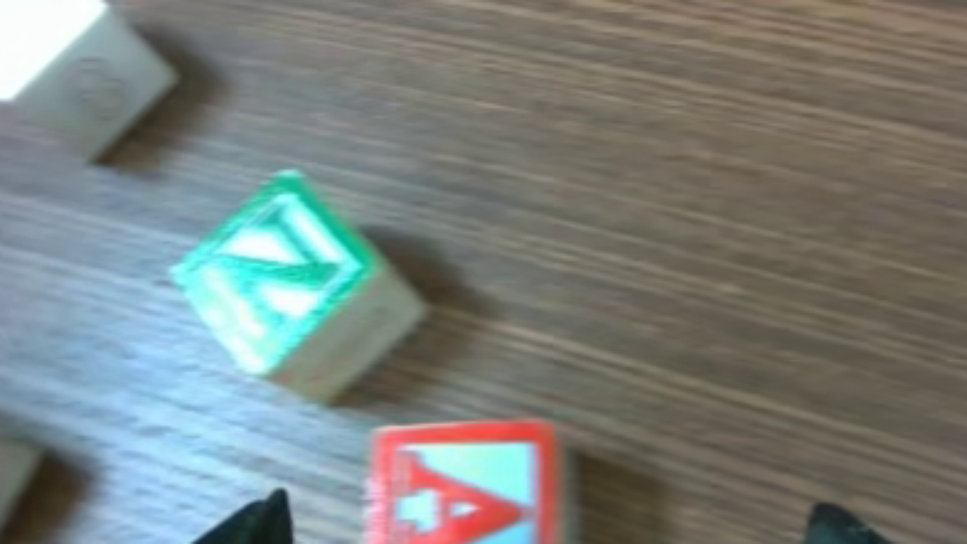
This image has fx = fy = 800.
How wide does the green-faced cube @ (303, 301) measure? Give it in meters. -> 0.040 meters
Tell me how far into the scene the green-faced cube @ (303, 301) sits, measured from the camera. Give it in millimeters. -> 143 millimeters
